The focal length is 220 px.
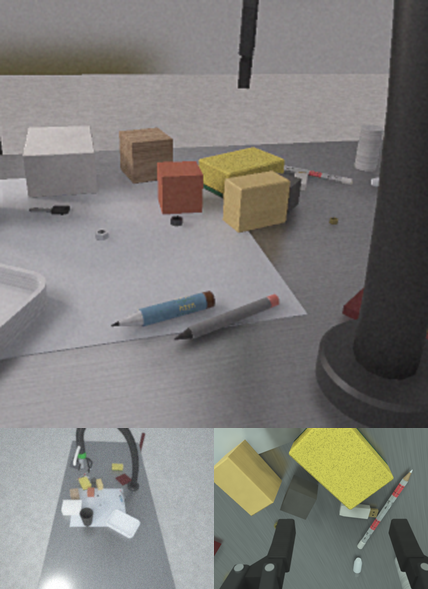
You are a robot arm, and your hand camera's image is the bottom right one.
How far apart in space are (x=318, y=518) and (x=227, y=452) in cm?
14.3

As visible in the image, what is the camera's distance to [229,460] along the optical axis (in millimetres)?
213

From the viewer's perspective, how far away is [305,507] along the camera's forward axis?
26.5 centimetres

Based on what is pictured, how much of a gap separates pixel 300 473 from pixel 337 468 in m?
0.064

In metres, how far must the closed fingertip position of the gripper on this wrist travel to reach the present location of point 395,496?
0.159

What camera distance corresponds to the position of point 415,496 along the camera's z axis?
28.7 centimetres

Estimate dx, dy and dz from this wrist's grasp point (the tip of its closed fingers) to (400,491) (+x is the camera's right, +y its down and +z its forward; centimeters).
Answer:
(8.7, -3.4, 12.9)

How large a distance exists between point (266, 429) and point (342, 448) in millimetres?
90

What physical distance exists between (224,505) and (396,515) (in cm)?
24.1

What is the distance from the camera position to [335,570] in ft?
1.258

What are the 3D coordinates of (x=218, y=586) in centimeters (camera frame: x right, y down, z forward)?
(-19.4, 14.8, 42.6)

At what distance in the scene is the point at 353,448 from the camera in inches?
8.45

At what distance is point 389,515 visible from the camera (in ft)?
1.010

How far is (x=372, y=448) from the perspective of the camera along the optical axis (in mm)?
237

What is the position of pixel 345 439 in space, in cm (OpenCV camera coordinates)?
(2.4, -6.6, 21.0)

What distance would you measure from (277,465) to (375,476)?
4.74 inches

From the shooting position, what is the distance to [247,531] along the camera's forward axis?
1.111ft

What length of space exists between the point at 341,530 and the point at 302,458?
142 mm

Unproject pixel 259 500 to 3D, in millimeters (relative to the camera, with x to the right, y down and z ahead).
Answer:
(-66, -8, 239)

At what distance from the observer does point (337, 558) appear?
0.365 m
